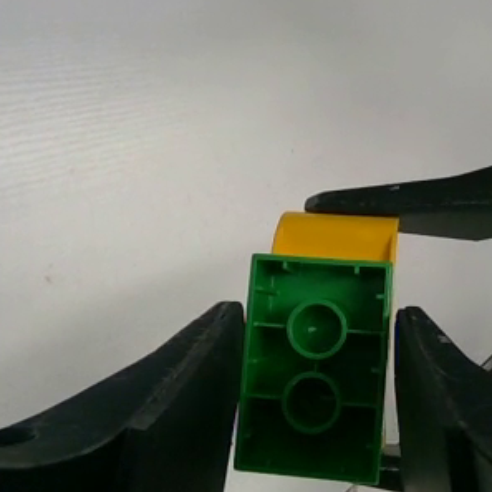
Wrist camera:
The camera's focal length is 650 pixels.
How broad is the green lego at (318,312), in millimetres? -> 29 millimetres.
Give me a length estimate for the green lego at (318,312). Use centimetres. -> 4.4 centimetres.
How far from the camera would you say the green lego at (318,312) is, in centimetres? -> 13.6 centimetres.
